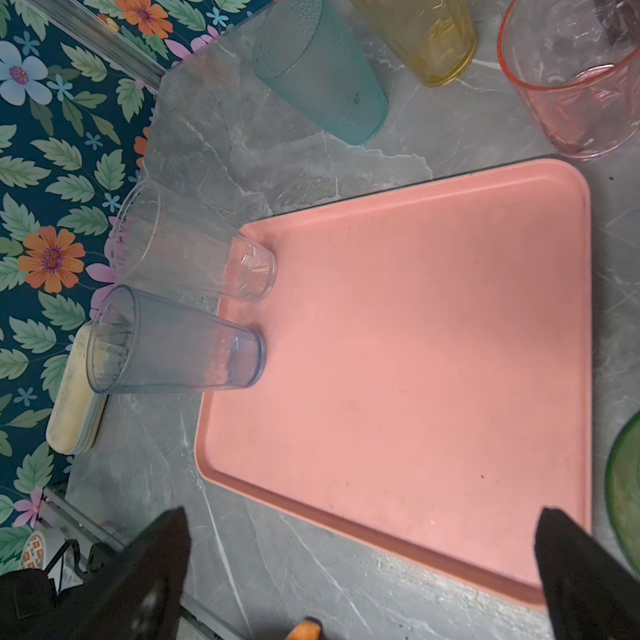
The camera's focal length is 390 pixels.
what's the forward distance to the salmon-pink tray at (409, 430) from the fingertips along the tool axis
17.0 centimeters
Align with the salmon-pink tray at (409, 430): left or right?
right
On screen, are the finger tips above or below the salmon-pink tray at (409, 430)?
below
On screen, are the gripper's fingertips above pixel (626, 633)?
yes
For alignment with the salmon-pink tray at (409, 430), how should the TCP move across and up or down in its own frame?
right: 4.4 centimeters / down: 12.6 centimeters
